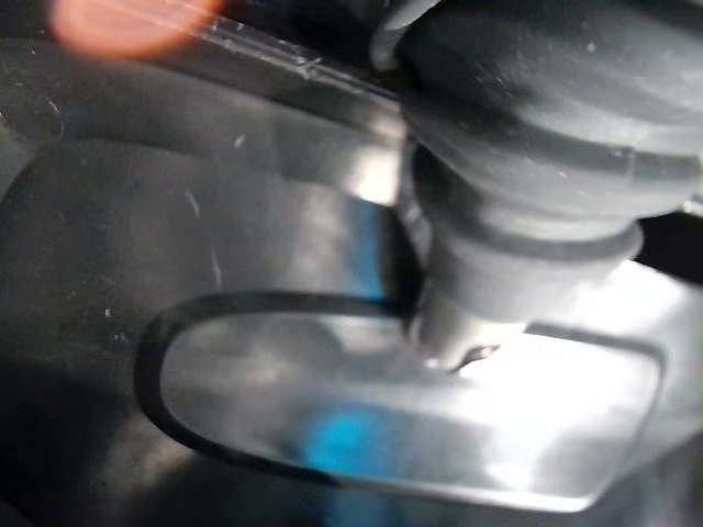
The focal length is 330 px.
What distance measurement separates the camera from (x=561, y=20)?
0.07 metres

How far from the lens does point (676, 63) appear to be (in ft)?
0.23

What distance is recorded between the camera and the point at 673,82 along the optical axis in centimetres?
7.2

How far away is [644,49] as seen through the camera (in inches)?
2.71

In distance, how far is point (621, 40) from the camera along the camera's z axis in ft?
0.23
